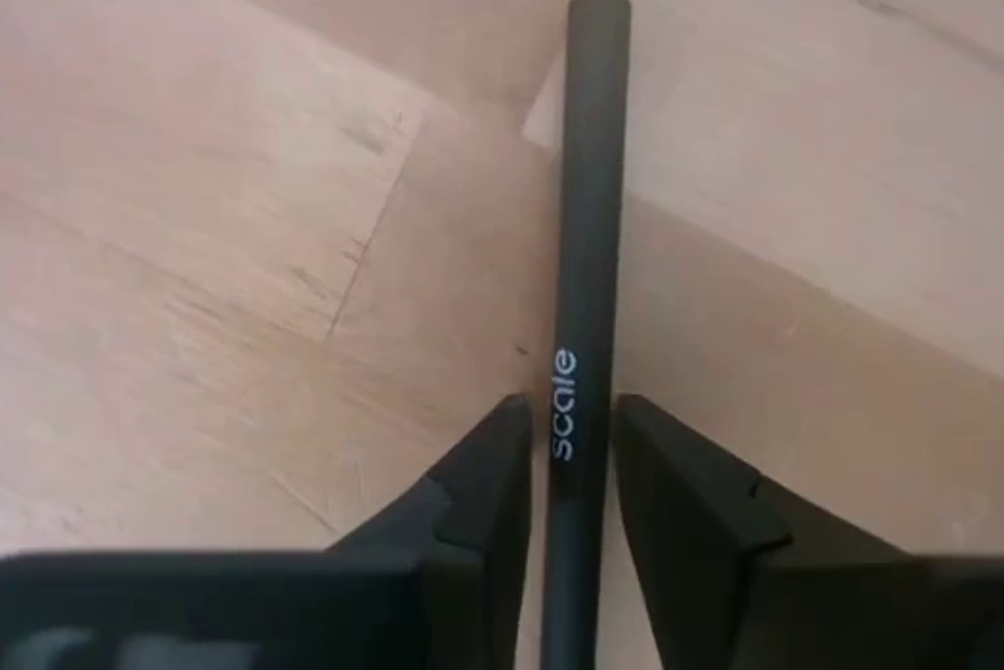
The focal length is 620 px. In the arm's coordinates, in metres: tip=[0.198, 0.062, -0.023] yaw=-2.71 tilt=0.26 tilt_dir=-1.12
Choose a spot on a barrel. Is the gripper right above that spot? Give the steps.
Barrel: at (563, 406)
Where the gripper would land: (584, 429)
Gap right in the picture ≈ -0.005 m
Gap up in the picture ≈ 0.007 m
Picture right, in the arm's axes = (cos(yaw), sin(yaw)) = (cos(-2.71), sin(-2.71)) = (-0.908, -0.418)
Picture up, in the arm's axes = (-sin(yaw), cos(yaw)) = (0.418, -0.908)
Move = gap right × picture right + gap up × picture up = -0.005 × (-0.908, -0.418) + 0.007 × (0.418, -0.908) = (0.007, -0.004) m
Goal = tip + move = (0.198, 0.062) + (0.007, -0.004) = (0.205, 0.058) m
Distance to move = √(0.007² + (-0.004)²) = 0.008 m
Lined up (within 0.02 m)? 0.008 < 0.02, so yes
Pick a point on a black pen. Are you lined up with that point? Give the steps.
Black pen: at (582, 268)
Where the gripper would land: (584, 429)
Gap right in the picture ≈ -0.003 m
Gap up in the picture ≈ 0.028 m
Picture right, in the arm's axes = (cos(yaw), sin(yaw)) = (cos(-2.71), sin(-2.71)) = (-0.908, -0.418)
Picture up, in the arm's axes = (-sin(yaw), cos(yaw)) = (0.418, -0.908)
Move = gap right × picture right + gap up × picture up = -0.003 × (-0.908, -0.418) + 0.028 × (0.418, -0.908) = (0.014, -0.024) m
Goal = tip + move = (0.198, 0.062) + (0.014, -0.024) = (0.212, 0.038) m
Distance to move = √(0.014² + (-0.024)²) = 0.028 m
Lined up (within 0.02 m)? 0.028 ≥ 0.02, so no
